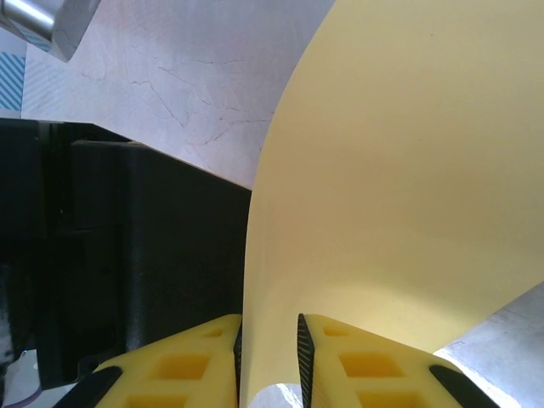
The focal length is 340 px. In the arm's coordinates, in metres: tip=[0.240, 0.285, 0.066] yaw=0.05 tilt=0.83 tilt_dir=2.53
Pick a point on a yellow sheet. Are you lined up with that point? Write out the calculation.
Yellow sheet: at (397, 214)
Where the gripper would land if lowered vertically: (358, 294)
Gap right in the image ≈ 0.016 m
Gap up in the image ≈ 0.031 m
Image right, in the arm's axes = (cos(yaw), sin(yaw)) = (cos(0.05), sin(0.05)) = (0.999, 0.050)
Image up, in the arm's axes = (-sin(yaw), cos(yaw)) = (-0.050, 0.999)
Move = gap right × image right + gap up × image up = 0.016 × (0.999, 0.050) + 0.031 × (-0.050, 0.999) = (0.014, 0.032) m
Goal = tip + move = (0.240, 0.285) + (0.014, 0.032) = (0.254, 0.317) m
Distance to move = √(0.014² + 0.032²) = 0.035 m
Lined up (within 0.02 m)? 0.035 ≥ 0.02, so no
